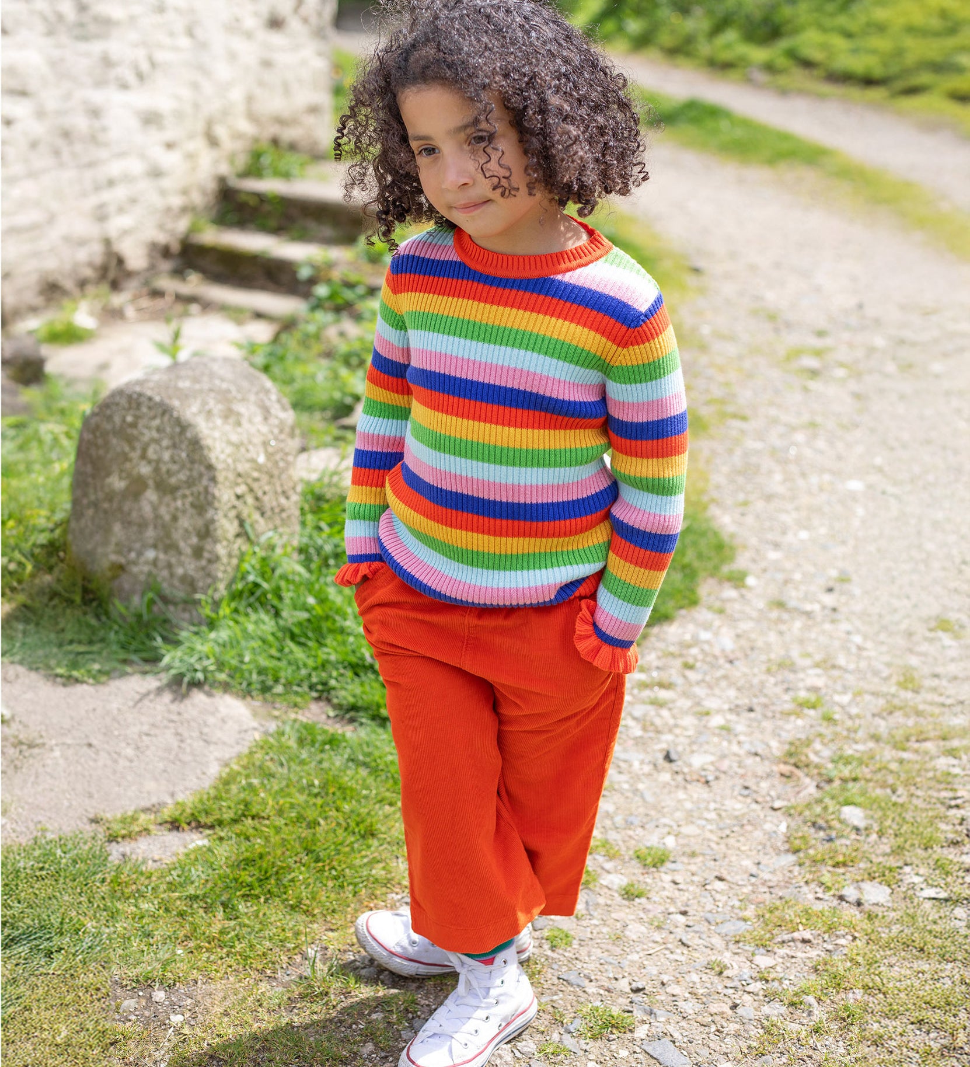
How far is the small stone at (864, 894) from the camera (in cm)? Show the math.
Edge pixels: (839, 893), (891, 893)
True span ~ 12.0 cm
Apparent span = 891 - 839 = 52 px
Focal length ~ 1030 px
Distance = focal length * true span / apparent span = 1030 * 12.0 / 52 = 237.7 cm
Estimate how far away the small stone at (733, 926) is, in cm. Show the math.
Edge pixels: (714, 930), (752, 926)
True span ~ 8.6 cm
Apparent span = sqrt((752 - 714)**2 + (930 - 926)**2) = 38 px
Distance = focal length * true span / apparent span = 1030 * 8.6 / 38 = 233.1 cm
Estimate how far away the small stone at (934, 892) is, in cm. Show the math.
Edge pixels: (916, 892), (949, 894)
True span ~ 7.5 cm
Apparent span = sqrt((949 - 916)**2 + (894 - 892)**2) = 33 px
Distance = focal length * true span / apparent span = 1030 * 7.5 / 33 = 234.1 cm
